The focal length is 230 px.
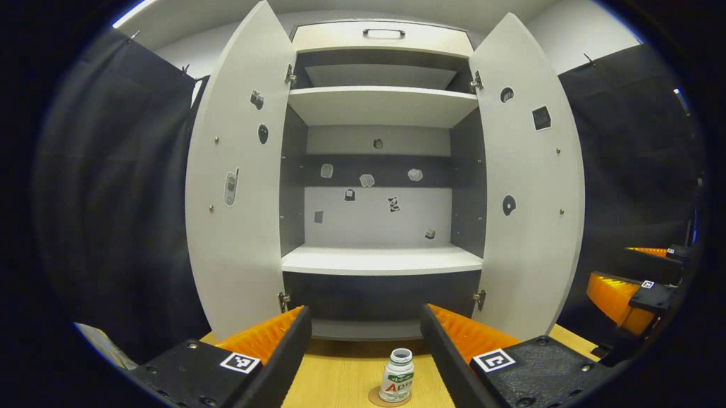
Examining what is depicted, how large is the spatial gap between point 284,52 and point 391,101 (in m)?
0.307

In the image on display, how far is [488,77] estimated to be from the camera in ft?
1.197

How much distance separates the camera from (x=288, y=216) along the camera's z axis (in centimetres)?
55.7

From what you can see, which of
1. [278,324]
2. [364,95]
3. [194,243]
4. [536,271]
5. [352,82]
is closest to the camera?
[278,324]

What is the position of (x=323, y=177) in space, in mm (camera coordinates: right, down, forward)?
(-129, -100, 727)

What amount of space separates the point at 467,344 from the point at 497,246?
1.272 ft

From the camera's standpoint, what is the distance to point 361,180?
28.61 inches

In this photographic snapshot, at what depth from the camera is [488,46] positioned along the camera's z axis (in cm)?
31.5

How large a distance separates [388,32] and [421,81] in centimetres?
23.5

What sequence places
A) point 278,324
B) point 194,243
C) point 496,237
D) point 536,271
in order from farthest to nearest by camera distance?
point 496,237, point 536,271, point 194,243, point 278,324

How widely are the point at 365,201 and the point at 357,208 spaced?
0.130 feet

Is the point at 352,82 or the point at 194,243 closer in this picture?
the point at 194,243

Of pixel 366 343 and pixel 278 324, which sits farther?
pixel 366 343

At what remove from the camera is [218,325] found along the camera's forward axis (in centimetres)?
20.2

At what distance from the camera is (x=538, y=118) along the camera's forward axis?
0.242 metres

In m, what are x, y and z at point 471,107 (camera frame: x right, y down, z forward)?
(0.288, -0.292, 0.500)

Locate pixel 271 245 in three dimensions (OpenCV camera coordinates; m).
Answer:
(-0.177, 0.092, 0.405)

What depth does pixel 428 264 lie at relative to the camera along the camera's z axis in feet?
1.534

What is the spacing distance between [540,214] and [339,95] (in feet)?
1.673

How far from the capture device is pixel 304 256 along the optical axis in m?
0.532

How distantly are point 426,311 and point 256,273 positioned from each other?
0.302 meters

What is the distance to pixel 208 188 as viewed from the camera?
22.5 cm

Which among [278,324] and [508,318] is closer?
[278,324]
